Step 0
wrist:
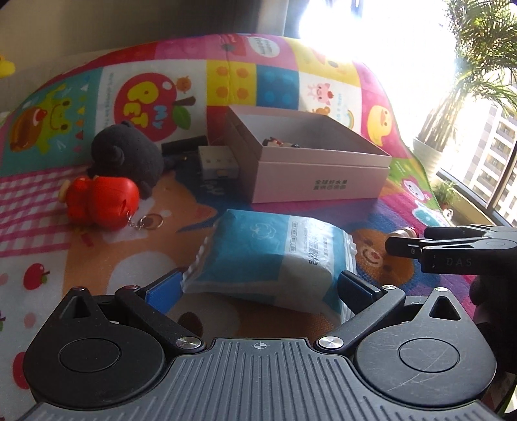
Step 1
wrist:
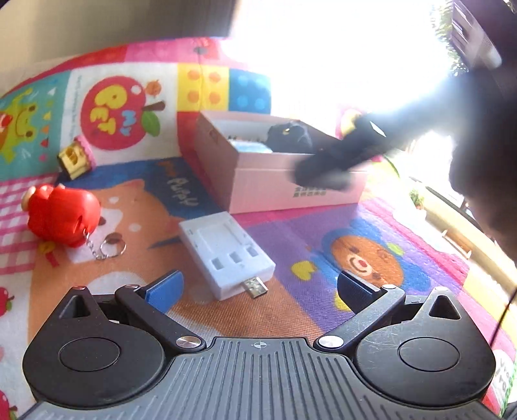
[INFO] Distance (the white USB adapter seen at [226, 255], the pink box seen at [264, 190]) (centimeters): 9.5
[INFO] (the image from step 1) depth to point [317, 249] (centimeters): 22.8
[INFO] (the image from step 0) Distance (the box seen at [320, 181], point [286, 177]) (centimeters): 4.6
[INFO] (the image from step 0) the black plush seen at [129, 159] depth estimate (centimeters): 20.7
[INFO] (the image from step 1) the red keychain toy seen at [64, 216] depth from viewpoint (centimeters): 14.0
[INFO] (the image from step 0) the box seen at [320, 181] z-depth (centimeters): 27.6
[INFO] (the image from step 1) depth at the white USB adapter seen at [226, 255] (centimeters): 17.4
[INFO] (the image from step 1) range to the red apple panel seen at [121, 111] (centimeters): 31.2
